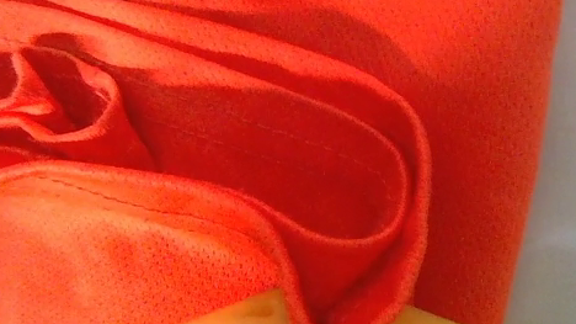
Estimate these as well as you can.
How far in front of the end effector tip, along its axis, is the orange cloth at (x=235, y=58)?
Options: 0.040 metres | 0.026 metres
0.026 metres
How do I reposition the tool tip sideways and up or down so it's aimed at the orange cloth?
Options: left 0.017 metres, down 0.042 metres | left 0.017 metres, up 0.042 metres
left 0.017 metres, up 0.042 metres
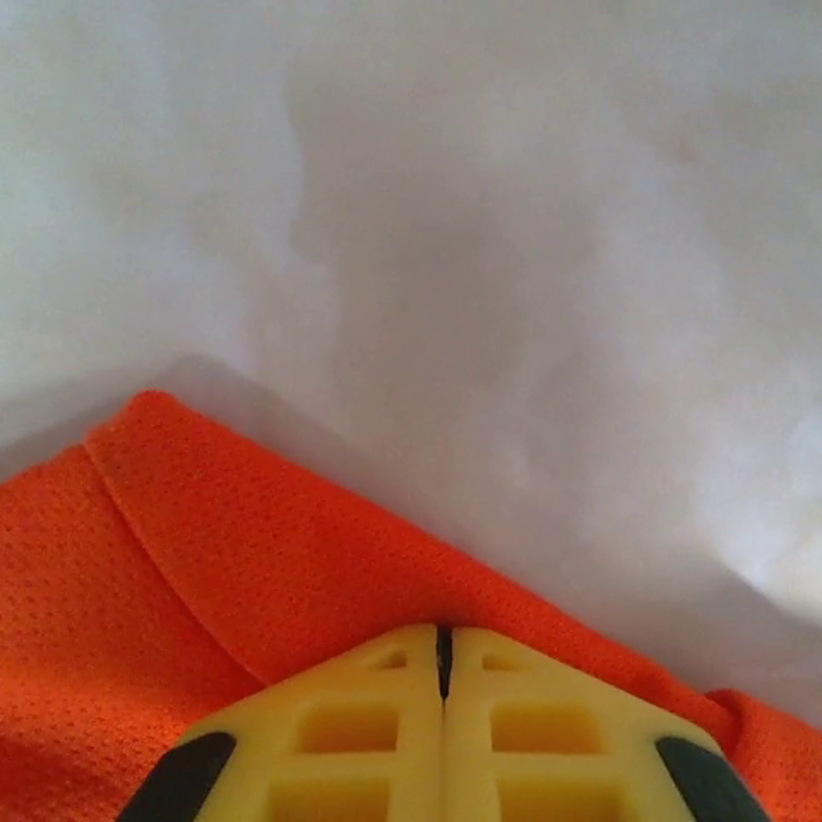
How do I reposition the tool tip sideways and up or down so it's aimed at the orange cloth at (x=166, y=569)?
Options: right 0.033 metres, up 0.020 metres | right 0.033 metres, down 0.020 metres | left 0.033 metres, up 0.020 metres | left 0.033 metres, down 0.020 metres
left 0.033 metres, up 0.020 metres
